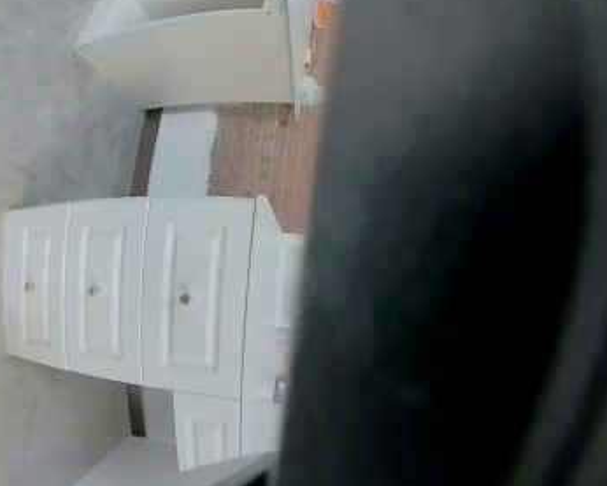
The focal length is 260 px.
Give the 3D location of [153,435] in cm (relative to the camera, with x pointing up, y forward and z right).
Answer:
(-89.2, 96.7, -76.5)

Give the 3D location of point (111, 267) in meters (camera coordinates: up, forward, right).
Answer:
(-0.030, 0.486, -0.394)

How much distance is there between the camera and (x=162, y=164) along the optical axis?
115.6cm

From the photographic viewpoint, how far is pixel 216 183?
1.176 meters

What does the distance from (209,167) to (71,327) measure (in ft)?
2.869

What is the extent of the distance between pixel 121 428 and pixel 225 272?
1174mm

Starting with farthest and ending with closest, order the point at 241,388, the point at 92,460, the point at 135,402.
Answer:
the point at 135,402, the point at 92,460, the point at 241,388

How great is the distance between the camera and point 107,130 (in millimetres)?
945

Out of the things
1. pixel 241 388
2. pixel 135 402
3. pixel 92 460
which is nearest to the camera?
pixel 241 388

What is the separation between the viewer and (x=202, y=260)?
1.588 ft

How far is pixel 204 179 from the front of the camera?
1.159m

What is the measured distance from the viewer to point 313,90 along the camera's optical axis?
3.477ft

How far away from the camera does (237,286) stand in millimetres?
475

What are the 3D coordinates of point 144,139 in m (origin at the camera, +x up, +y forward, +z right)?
(0.510, 1.161, -0.721)

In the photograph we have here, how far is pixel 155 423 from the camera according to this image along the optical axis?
97.7cm

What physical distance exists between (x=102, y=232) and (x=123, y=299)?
0.491ft

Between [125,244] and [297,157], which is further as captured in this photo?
[297,157]

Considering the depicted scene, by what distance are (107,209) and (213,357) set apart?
381 millimetres

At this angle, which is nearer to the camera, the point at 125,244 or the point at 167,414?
the point at 125,244

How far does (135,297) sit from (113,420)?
3.136 feet

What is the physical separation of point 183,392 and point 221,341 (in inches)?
5.53

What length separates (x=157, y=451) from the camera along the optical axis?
876 mm

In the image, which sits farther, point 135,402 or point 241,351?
point 135,402
